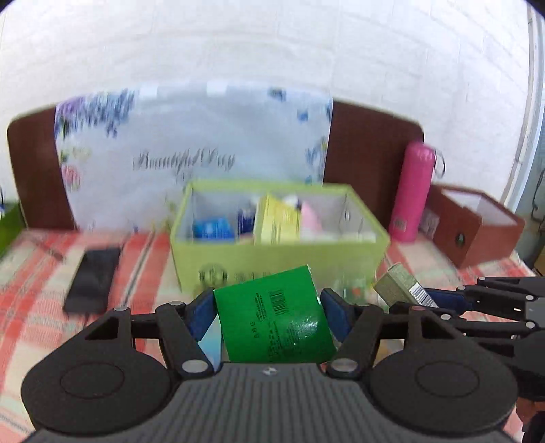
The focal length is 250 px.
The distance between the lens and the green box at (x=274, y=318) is 13.0 centimetres.
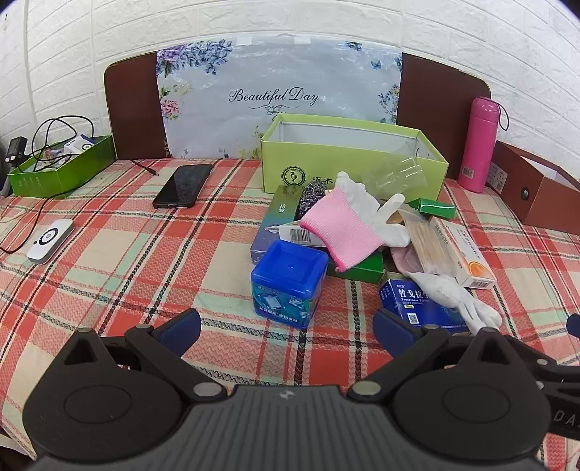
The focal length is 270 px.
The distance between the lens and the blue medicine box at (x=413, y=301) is 21.4 centimetres.
